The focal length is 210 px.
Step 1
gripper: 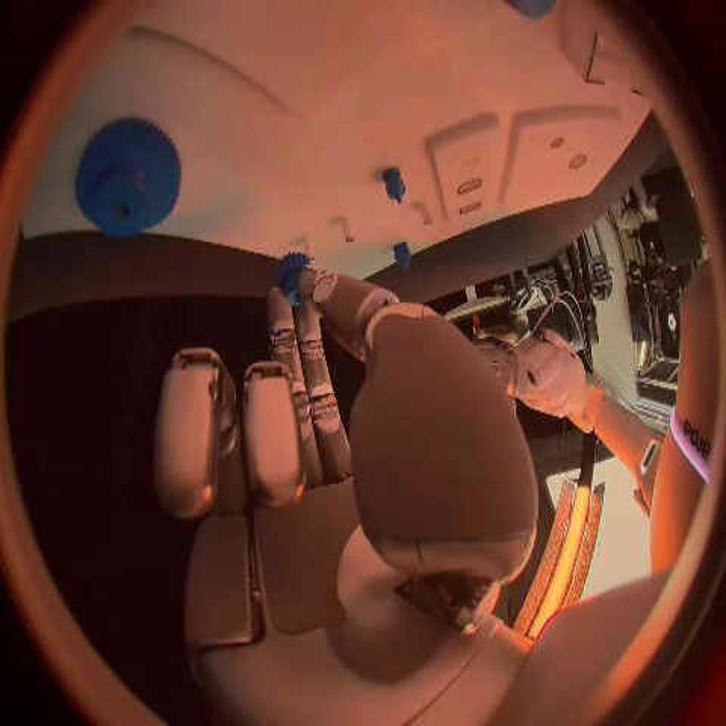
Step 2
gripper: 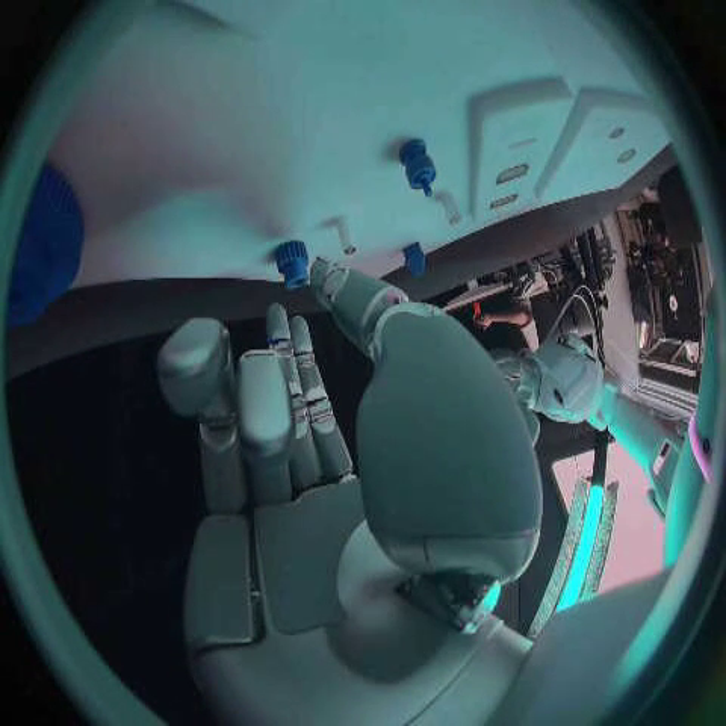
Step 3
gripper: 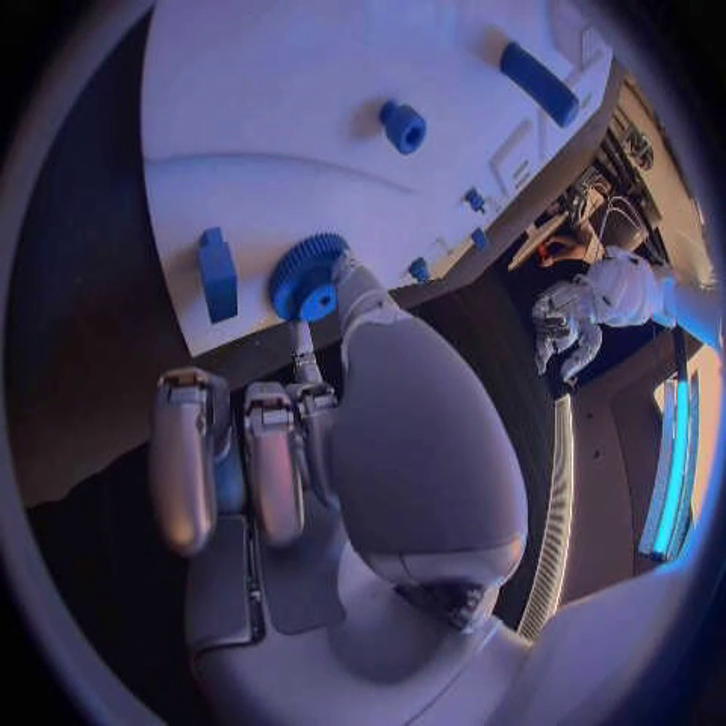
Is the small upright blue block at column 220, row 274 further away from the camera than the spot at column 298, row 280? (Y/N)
N
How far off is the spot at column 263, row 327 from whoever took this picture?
15.4 centimetres
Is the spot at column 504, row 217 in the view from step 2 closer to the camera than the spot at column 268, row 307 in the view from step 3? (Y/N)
N
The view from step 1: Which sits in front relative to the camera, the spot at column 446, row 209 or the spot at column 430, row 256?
the spot at column 446, row 209
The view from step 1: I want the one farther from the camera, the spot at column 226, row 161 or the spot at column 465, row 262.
the spot at column 465, row 262
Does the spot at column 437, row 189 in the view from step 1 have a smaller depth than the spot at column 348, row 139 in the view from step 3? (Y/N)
N
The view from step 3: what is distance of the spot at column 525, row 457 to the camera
109.1 centimetres
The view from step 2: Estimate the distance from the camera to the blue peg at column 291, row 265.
12.1 centimetres
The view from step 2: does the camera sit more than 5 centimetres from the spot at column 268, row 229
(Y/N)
Y
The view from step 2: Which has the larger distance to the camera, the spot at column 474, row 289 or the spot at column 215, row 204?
the spot at column 474, row 289
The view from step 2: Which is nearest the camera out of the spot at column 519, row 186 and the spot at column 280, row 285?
the spot at column 519, row 186
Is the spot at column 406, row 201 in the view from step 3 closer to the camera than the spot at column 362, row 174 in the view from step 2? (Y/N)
N
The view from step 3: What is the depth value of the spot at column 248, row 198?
6.5 centimetres
